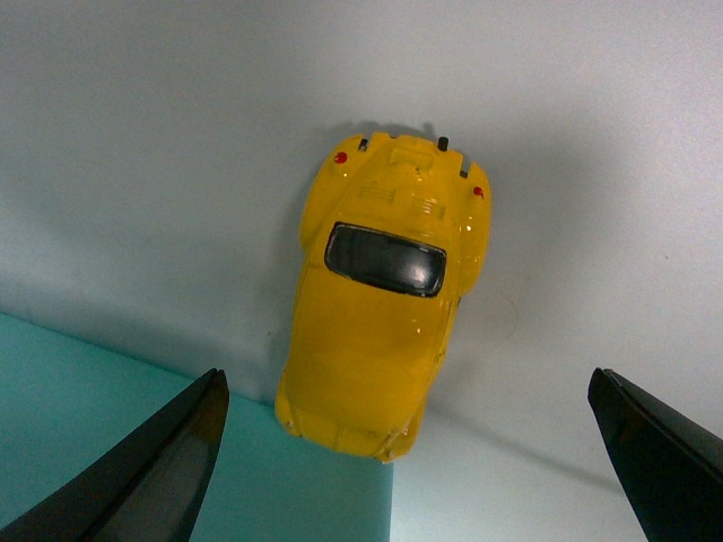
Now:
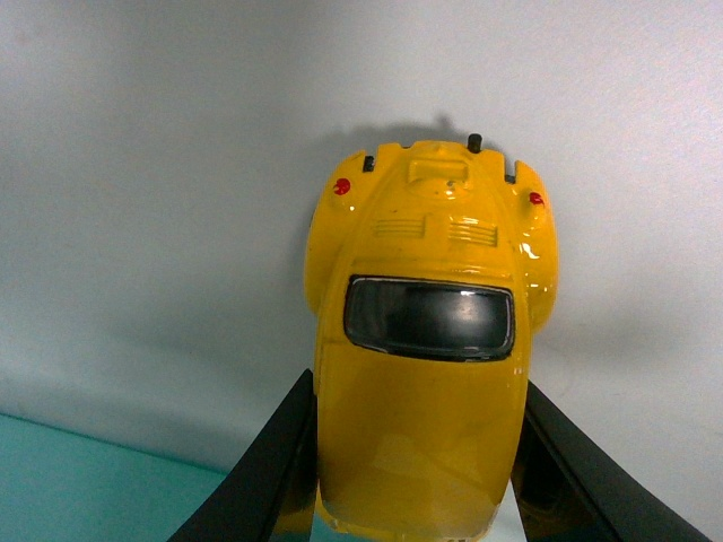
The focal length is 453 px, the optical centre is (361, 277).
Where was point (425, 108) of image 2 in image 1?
[415, 116]
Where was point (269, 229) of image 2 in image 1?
[277, 193]
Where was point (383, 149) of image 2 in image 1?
[376, 136]
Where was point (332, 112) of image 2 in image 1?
[341, 105]
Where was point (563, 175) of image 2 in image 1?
[512, 178]
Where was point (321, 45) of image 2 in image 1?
[339, 52]
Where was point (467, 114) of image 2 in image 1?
[445, 122]
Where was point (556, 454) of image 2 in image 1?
on the gripper
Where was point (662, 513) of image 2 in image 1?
on the gripper
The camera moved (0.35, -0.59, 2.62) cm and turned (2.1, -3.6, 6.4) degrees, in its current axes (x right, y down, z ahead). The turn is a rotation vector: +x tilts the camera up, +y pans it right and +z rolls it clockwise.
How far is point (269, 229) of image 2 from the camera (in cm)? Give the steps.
Same point in image 1: (277, 193)
Lens distortion: small
With the camera's turn undone = (277, 193) rotated by (-2.1, 3.6, -6.4) degrees = (299, 219)
Parallax in x = 299 − 269 = 30 px
Pixels from centre = 299 − 361 = -62 px
Depth = (focal length × move right − pixels from centre × move ahead) ÷ parallax = (453 × 0.35 − (-62) × 2.62) ÷ 30 = (158.55 − (-162.44)) ÷ 30 = 320.99 ÷ 30 = 10.7 cm
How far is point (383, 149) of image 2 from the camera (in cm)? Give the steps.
Same point in image 1: (376, 136)
Lens distortion: small
With the camera's turn undone = (376, 136) rotated by (-2.1, 3.6, -6.4) degrees = (389, 151)
Parallax in x = 389 − 383 = 6 px, too small to triangulate
Depth by eye ≈ 8.1 cm
